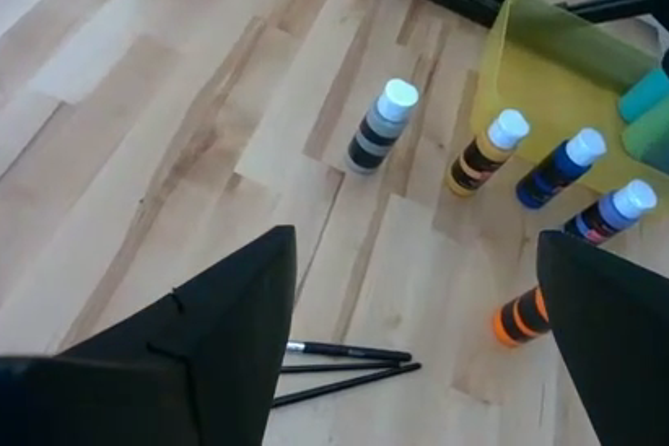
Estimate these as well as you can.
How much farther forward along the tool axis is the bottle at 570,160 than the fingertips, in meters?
0.335
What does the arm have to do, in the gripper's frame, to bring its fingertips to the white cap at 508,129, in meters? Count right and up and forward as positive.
[0.100, -0.068, 0.312]
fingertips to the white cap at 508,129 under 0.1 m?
no
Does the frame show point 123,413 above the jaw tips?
no
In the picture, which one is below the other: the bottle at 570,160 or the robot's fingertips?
the robot's fingertips
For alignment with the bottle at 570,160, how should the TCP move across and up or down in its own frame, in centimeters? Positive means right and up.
[16.3, -10.3]
